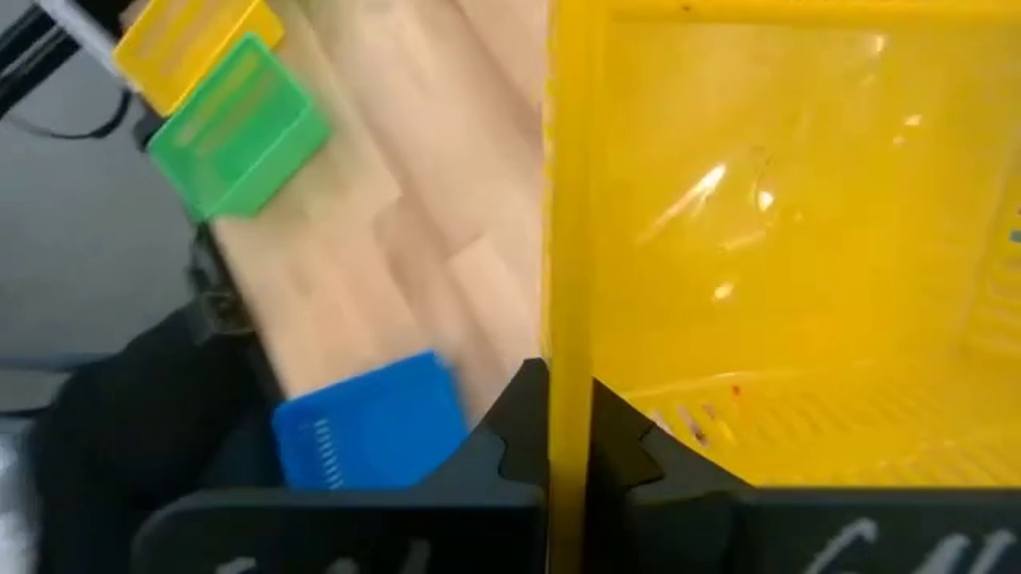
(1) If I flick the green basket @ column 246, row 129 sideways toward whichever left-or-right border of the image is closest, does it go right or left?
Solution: Left.
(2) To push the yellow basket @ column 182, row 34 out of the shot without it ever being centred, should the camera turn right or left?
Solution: Right.
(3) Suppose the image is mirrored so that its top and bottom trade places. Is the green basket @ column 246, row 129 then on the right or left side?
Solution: Left.
